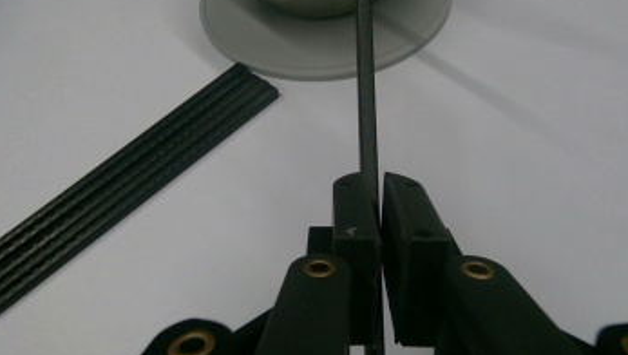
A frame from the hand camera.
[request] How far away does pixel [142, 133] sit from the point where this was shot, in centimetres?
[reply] Looks like 20.1 centimetres.
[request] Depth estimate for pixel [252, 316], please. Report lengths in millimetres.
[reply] Its depth is about 152 millimetres.
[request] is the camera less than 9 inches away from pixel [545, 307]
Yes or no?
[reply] Yes.
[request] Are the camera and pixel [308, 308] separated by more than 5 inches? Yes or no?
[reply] No.
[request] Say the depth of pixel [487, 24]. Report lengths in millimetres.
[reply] Pixel [487, 24] sits about 225 millimetres away.
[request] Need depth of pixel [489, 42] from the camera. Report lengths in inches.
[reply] It's 8.5 inches away.
